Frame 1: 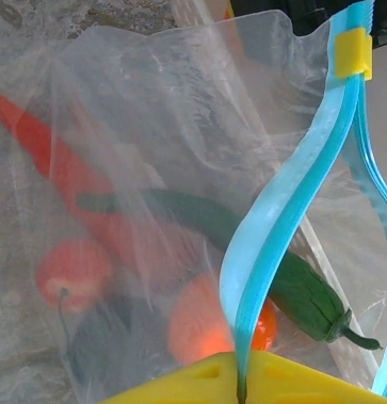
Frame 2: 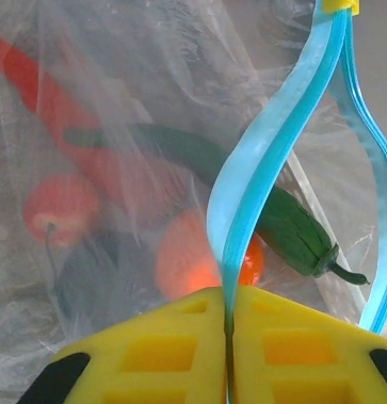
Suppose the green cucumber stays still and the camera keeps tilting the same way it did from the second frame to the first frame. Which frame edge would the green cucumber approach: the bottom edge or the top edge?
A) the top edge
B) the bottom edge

B

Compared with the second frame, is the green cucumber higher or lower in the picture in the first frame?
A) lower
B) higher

A

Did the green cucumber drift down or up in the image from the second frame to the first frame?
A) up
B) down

B

